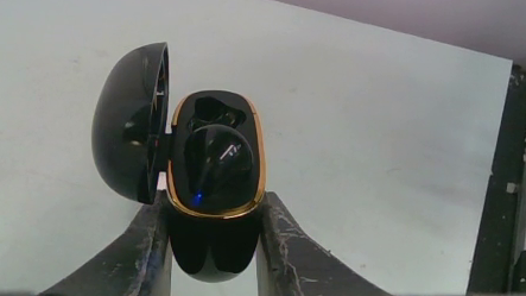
the lid at 130,118, width 1.6 cm
